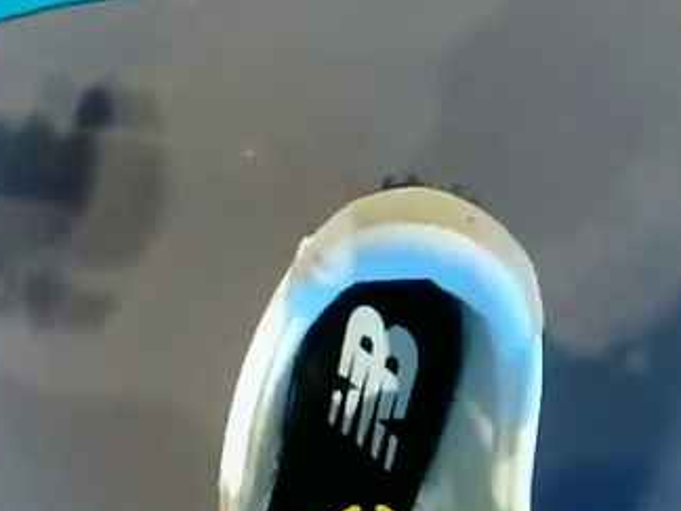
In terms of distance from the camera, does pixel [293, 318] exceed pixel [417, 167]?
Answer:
No.
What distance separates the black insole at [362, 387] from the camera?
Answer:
Around 0.149 m.
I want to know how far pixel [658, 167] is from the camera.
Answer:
Around 0.193 m.
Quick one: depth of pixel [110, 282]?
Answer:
Around 0.206 m.
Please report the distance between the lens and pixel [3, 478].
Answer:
Around 0.200 m.
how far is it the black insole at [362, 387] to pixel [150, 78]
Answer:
Around 0.200 m.
